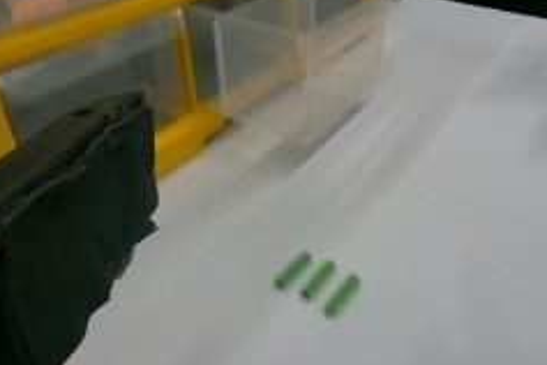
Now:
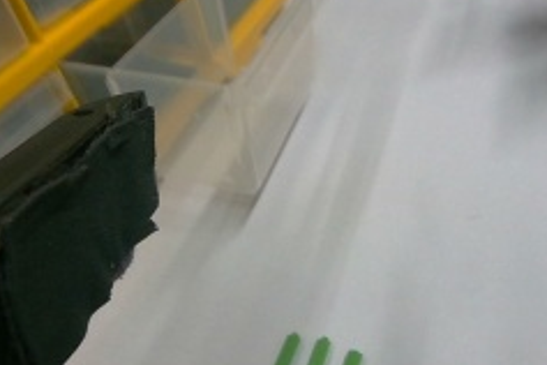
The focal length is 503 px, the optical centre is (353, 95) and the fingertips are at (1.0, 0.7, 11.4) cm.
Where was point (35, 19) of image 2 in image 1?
out of view
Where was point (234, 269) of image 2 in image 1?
[272, 201]
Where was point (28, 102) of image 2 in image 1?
[152, 25]
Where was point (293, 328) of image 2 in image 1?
[307, 249]
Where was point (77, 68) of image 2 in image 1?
[194, 10]
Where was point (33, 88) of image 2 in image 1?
[159, 15]
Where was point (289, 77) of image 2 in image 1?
[358, 65]
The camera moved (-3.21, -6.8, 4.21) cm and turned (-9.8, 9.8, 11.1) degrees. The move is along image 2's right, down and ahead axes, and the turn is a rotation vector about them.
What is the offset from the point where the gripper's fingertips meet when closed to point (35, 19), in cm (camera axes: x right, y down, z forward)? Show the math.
In image 1: out of view, so can't triangulate
Estimated depth ≈ 23.3 cm
Right of the camera ≈ -14.9 cm
Down from the camera ≈ -3.5 cm
Offset = (right, down, depth) − fingertips = (-14.9, -3.5, 23.3) − (1.0, 0.7, 11.4) = (-15.9, -4.2, 11.9) cm
Is that point where the fingertips would close? no
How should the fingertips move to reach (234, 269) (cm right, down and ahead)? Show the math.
In image 1: (272, 201)
Lens distortion: small
With the camera's turn undone = (272, 201) rotated by (9.8, -9.8, -11.1) degrees = (198, 138)
Disparity in y = 138 − 269 = -131 px
Pixels from centre = 138 − 95 = 43 px
Depth = (focal length × move down − pixels from centre × move ahead) ÷ disparity = (503 × (-6.8) − 43 × 4.21) ÷ (-131) = (-3420.4 − 181.03) ÷ (-131) = -3601.43 ÷ (-131) = 27.5 cm
Right of the camera = (x − centre x) × depth ÷ focal length = (234 − 353) × 27.5 ÷ 503 = -6.5 cm
Down from the camera = (y − centre y) × depth ÷ focal length = (269 − 95) × 27.5 ÷ 503 = 9.5 cm
Offset = (right, down, depth) − fingertips = (-6.5, 9.5, 27.5) − (1.0, 0.7, 11.4) = (-7.5, 8.8, 16.1) cm
Is that point where the fingertips would close? no
